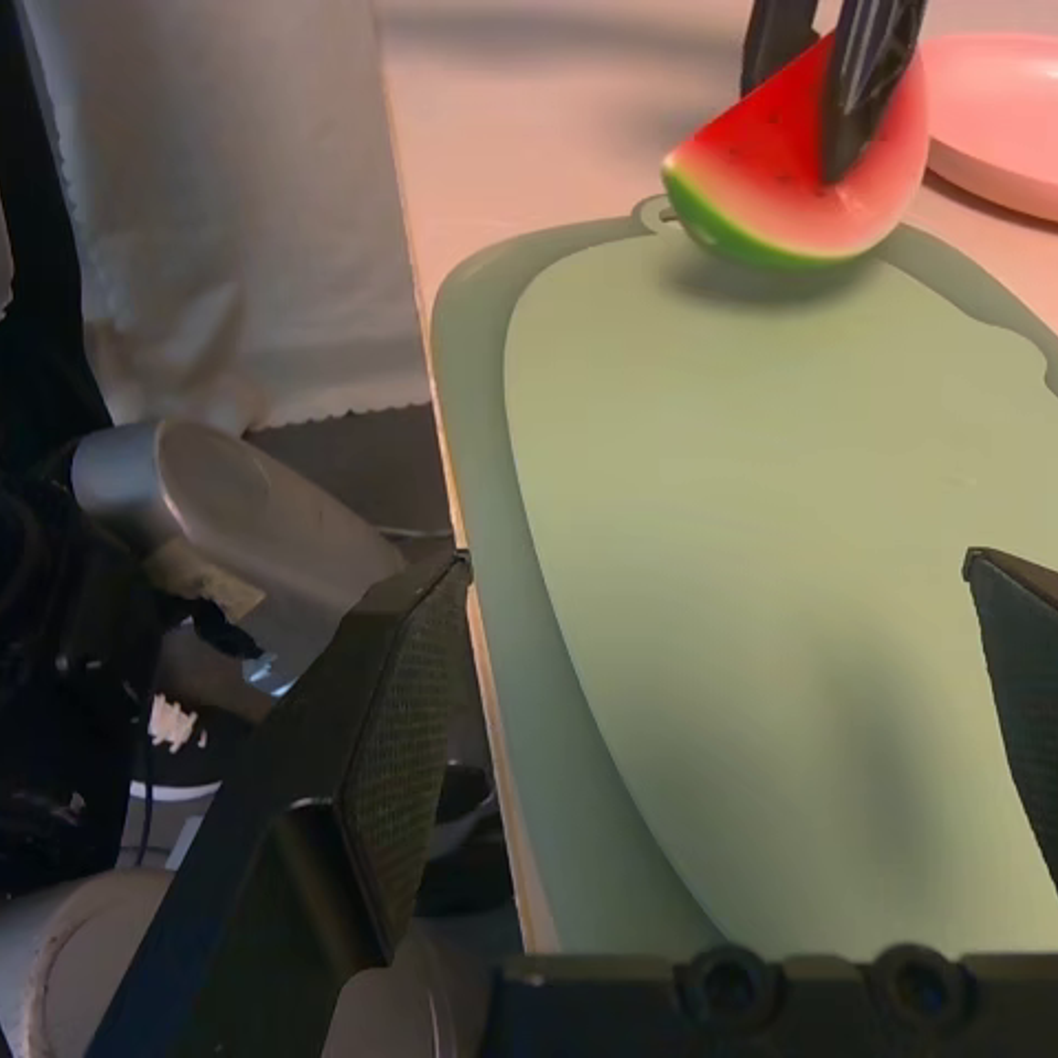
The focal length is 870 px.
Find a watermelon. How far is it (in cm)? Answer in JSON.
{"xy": [750, 197], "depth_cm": 29.3}
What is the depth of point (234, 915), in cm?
6.8
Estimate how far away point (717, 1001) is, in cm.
6.2
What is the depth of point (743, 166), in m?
0.293
